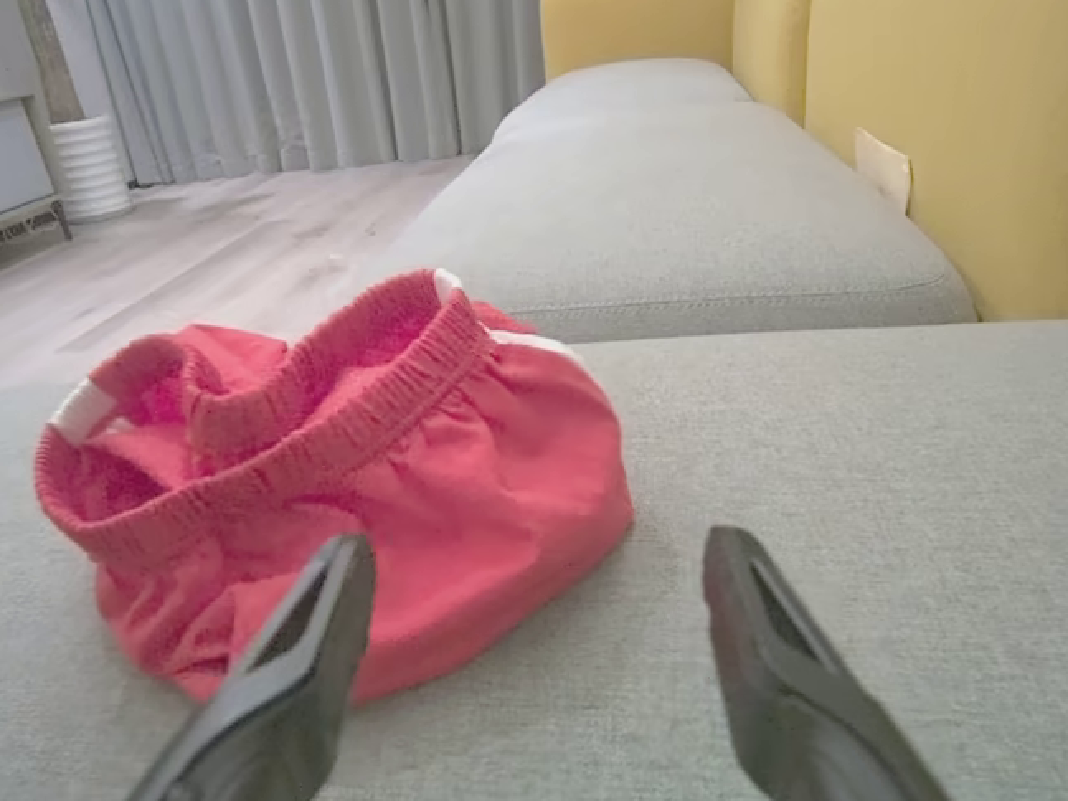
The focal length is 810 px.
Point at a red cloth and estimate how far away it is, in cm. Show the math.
Pixel: (418, 431)
Opposite edges: (92, 558), (618, 431)
Apparent size = sqrt((618 - 92)**2 + (558 - 431)**2) = 541 px
True size ~ 15.8 cm
Depth = focal length * true size / apparent size = 810 * 15.8 / 541 = 23.7 cm
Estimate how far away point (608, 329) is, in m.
0.664
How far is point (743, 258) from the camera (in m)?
0.666
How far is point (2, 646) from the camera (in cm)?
27.0
